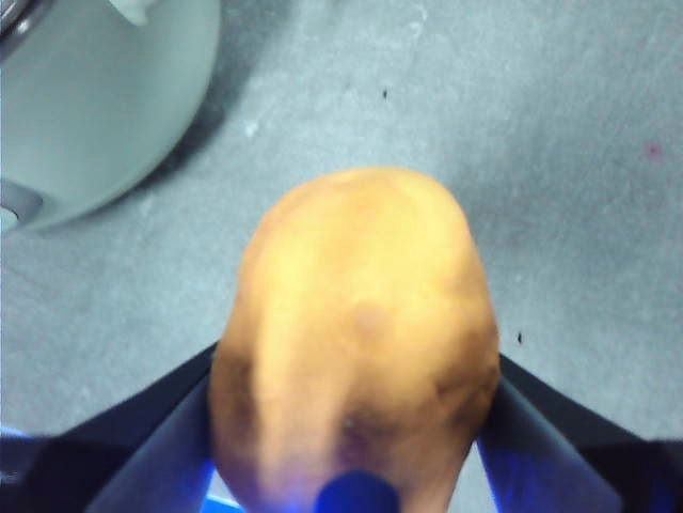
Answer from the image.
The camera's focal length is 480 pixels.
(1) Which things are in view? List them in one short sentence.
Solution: In view are a lumpy potato-like object, dark gripper fingers, part of a rounded pale grey-green object and a grey surface.
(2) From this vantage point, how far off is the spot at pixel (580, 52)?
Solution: 294 mm
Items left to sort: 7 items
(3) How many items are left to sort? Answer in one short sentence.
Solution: There are 7 items left to sort.
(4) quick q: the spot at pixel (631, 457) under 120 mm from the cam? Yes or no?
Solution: Yes
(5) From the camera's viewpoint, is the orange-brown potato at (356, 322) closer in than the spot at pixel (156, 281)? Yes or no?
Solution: Yes
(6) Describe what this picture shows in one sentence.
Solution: A blurry, lumpy orange-brown object that looks like a potato is held close to the camera between dark gripper fingers, above a grey surface with a rounded pale grey-green object in the corner.
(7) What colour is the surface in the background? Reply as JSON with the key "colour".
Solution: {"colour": "grey"}
